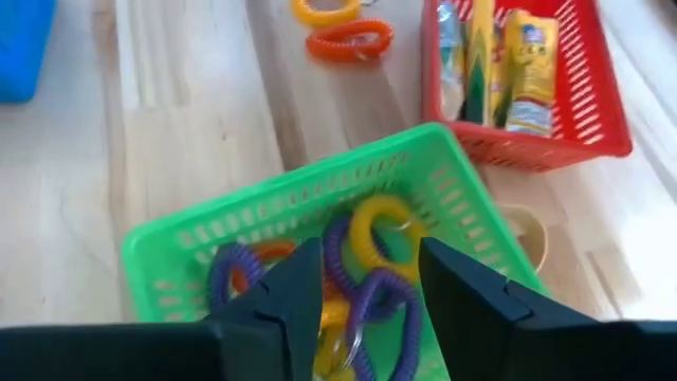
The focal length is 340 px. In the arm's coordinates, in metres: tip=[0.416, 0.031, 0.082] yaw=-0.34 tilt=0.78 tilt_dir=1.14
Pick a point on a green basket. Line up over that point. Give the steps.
Green basket: at (413, 165)
Where the gripper would land: (355, 281)
Gap right in the image ≈ 0.031 m
Gap up in the image ≈ 0.061 m
Image right, in the arm's axes = (cos(yaw), sin(yaw)) = (cos(-0.34), sin(-0.34)) = (0.943, -0.333)
Image up, in the arm's axes = (-sin(yaw), cos(yaw)) = (0.333, 0.943)
Move = gap right × image right + gap up × image up = 0.031 × (0.943, -0.333) + 0.061 × (0.333, 0.943) = (0.050, 0.047) m
Goal = tip + move = (0.416, 0.031) + (0.050, 0.047) = (0.466, 0.078) m
Length of the move = √(0.050² + 0.047²) = 0.069 m
Lined up before the move (within 0.02 m)? 0.069 ≥ 0.02, so no
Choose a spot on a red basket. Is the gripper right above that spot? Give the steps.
Red basket: at (590, 135)
Where the gripper would land: (355, 281)
Gap right in the image ≈ 0.143 m
Gap up in the image ≈ 0.087 m
Image right, in the arm's axes = (cos(yaw), sin(yaw)) = (cos(-0.34), sin(-0.34)) = (0.943, -0.333)
Image up, in the arm's axes = (-sin(yaw), cos(yaw)) = (0.333, 0.943)
Move = gap right × image right + gap up × image up = 0.143 × (0.943, -0.333) + 0.087 × (0.333, 0.943) = (0.164, 0.034) m
Goal = tip + move = (0.416, 0.031) + (0.164, 0.034) = (0.580, 0.065) m
Length of the move = √(0.164² + 0.034²) = 0.167 m
Lined up (within 0.02 m)? 0.167 ≥ 0.02, so no
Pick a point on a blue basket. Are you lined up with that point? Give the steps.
Blue basket: at (26, 15)
Where the gripper would land: (355, 281)
Gap right in the image ≈ -0.188 m
Gap up in the image ≈ 0.142 m
Image right, in the arm's axes = (cos(yaw), sin(yaw)) = (cos(-0.34), sin(-0.34)) = (0.943, -0.333)
Image up, in the arm's axes = (-sin(yaw), cos(yaw)) = (0.333, 0.943)
Move = gap right × image right + gap up × image up = -0.188 × (0.943, -0.333) + 0.142 × (0.333, 0.943) = (-0.130, 0.197) m
Goal = tip + move = (0.416, 0.031) + (-0.130, 0.197) = (0.286, 0.228) m
Length of the move = √((-0.130)² + 0.197²) = 0.236 m
Lined up (within 0.02 m)? 0.236 ≥ 0.02, so no
